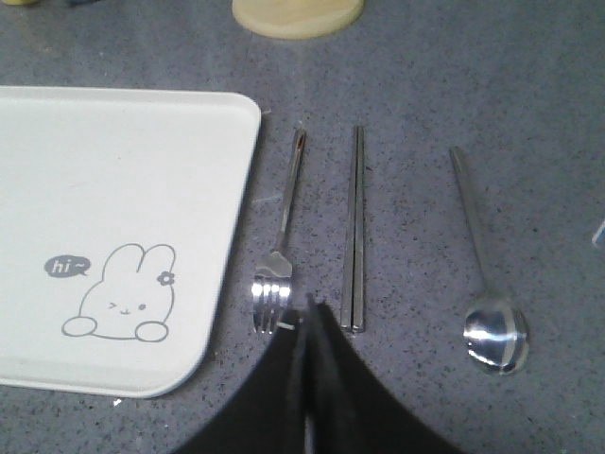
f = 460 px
<question>Please compute the straight-line distance between the spot at pixel (506, 404) and the spot at pixel (398, 165). Report lengths in cm. Tell me briefly.</question>
<answer>~18.3 centimetres</answer>
<question>Taking the spot at pixel (398, 165) as the reference, how far behind it is the spot at pixel (418, 44) in depth (cm)? Tell me briefly.</question>
<answer>About 9.8 centimetres.</answer>
<question>Which has the larger depth value, the spot at pixel (181, 212) or the spot at pixel (341, 122)? Tell me briefly.</question>
<answer>The spot at pixel (341, 122), I'd say.</answer>
<question>the spot at pixel (85, 172) further than 20 centimetres from cam
True or false?</question>
<answer>True</answer>
<question>Nearer to camera: the spot at pixel (561, 201), or the spot at pixel (506, 404)? Answer in a sentence.</question>
<answer>The spot at pixel (506, 404) is nearer.</answer>
